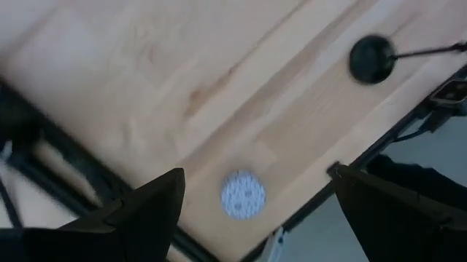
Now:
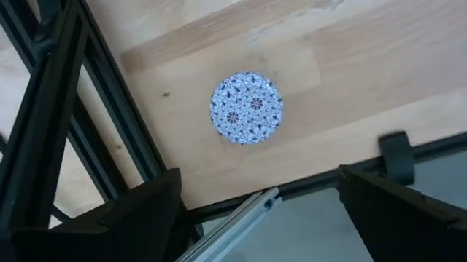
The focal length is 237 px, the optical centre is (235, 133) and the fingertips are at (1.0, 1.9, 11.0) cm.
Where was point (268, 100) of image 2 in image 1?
[254, 189]
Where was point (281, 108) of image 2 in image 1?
[263, 189]
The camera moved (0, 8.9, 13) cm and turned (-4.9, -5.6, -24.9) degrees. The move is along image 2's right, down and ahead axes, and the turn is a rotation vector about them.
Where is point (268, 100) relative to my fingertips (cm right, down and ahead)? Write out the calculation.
In image 1: (254, 189)
Lens distortion: small
Without the rotation = (254, 189) rotated by (4.9, 5.6, 24.9) degrees = (255, 177)
Disparity in y = 177 − 100 = 77 px
Pixels from centre = 177 − 133 = 44 px
Depth = (focal length × move down − pixels from centre × move ahead) / disparity = (237 × 8.9 − 44 × 13) / 77 = (2109.3 − 572) / 77 = 1537.3 / 77 = 20.0 cm
Right of the camera = (x − centre x) × depth / focal length = (268 − 235) × 20.0 / 237 = 2.8 cm
Down from the camera = (y − centre y) × depth / focal length = (100 − 133) × 20.0 / 237 = -2.8 cm
From the fingertips = (right, down, depth) − fingertips = (2.8, -2.8, 20.0) − (1.0, 1.9, 11.0) = (1.8, -4.7, 9.0) cm
Would the fingertips close on that exact spot? no
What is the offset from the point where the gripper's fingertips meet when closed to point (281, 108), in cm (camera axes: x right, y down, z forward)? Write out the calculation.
In image 1: (263, 189)
Lens distortion: small
Without the rotation = (263, 189) rotated by (4.9, 5.6, 24.9) degrees = (263, 180)
Disparity in y = 180 − 108 = 72 px
Pixels from centre = 180 − 133 = 47 px
Depth = (focal length × move down − pixels from centre × move ahead) / disparity = (237 × 8.9 − 47 × 13) / 72 = (2109.3 − 611) / 72 = 1498.3 / 72 = 20.8 cm
Right of the camera = (x − centre x) × depth / focal length = (281 − 235) × 20.8 / 237 = 4.0 cm
Down from the camera = (y − centre y) × depth / focal length = (108 − 133) × 20.8 / 237 = -2.2 cm
From the fingertips = (right, down, depth) − fingertips = (4.0, -2.2, 20.8) − (1.0, 1.9, 11.0) = (3.0, -4.1, 9.8) cm
Would the fingertips close on that exact spot? no
